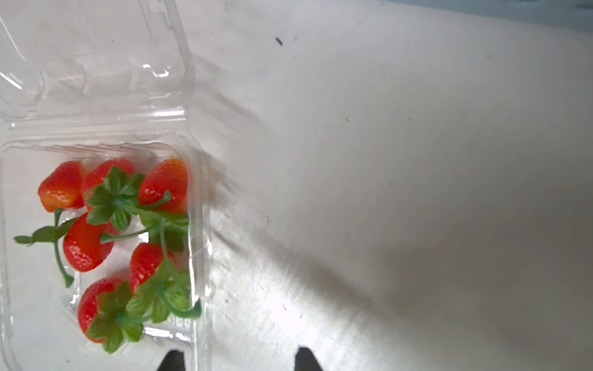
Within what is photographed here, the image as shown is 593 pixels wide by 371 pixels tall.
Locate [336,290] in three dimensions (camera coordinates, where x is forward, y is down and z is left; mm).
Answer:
(138, 38, -14)

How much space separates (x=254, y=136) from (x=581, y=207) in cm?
10.8

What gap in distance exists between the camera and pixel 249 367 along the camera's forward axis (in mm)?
144

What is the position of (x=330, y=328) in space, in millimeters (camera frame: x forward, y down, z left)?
(139, 53, -12)

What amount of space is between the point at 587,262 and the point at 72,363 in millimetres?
217

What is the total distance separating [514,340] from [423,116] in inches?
3.05

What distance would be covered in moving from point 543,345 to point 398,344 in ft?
0.144

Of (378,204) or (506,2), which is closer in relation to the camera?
(506,2)

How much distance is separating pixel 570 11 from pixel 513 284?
0.078 m

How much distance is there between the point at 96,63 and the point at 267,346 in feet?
0.462

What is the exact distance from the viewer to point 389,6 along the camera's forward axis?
126 mm

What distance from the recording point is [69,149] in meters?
0.145

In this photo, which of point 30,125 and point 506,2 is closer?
point 506,2

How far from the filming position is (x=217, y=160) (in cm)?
13.8

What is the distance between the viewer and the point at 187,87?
5.36 inches

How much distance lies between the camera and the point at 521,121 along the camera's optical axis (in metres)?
0.126

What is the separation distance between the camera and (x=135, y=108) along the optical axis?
5.50 inches

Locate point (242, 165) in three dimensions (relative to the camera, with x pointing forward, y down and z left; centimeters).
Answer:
(13.7, -0.8, 2.3)

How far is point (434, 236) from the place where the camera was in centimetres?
13.2

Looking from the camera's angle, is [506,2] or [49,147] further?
[49,147]

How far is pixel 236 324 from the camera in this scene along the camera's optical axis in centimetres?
14.3
